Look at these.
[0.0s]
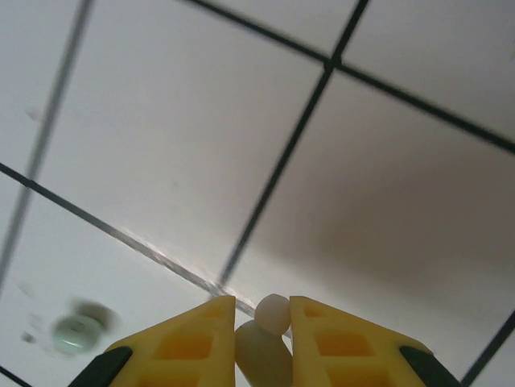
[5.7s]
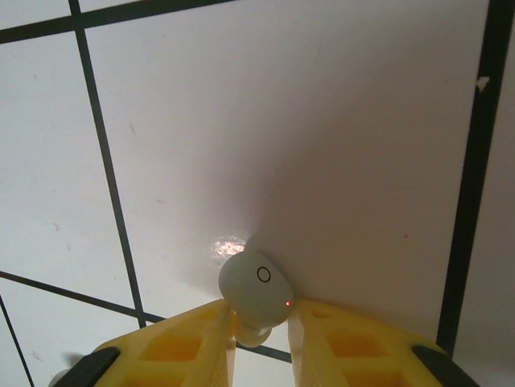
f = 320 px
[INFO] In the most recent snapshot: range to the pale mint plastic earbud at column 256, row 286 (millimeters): 85
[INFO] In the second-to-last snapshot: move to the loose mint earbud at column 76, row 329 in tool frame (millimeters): 81 left; 41 down; 30 forward
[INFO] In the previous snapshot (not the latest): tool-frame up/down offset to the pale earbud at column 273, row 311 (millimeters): 7 up
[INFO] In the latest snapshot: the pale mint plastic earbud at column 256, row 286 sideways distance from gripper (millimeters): 2 left
